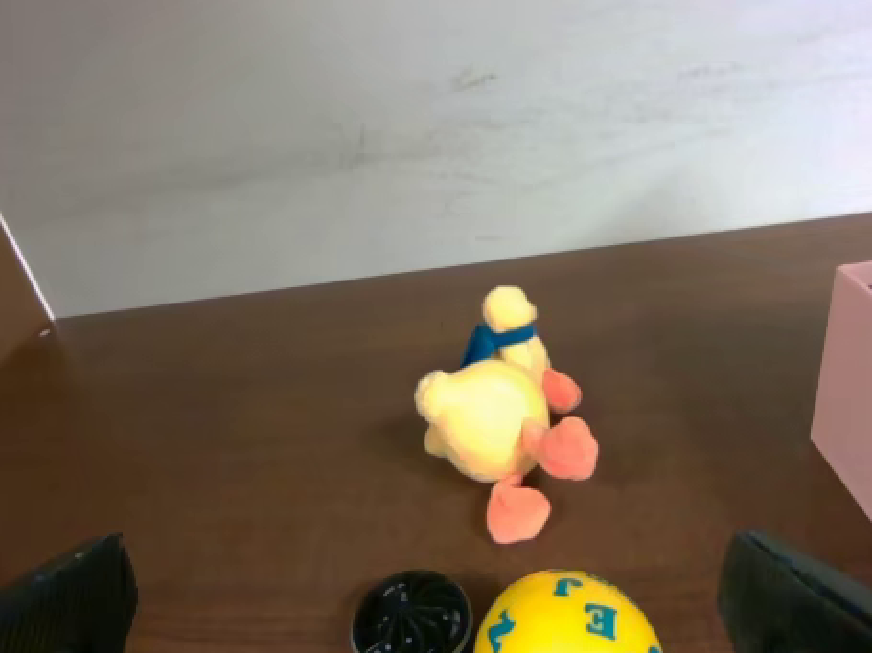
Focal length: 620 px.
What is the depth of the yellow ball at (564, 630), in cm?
21.6
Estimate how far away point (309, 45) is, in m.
0.550
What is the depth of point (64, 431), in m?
0.498
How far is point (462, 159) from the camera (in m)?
0.585
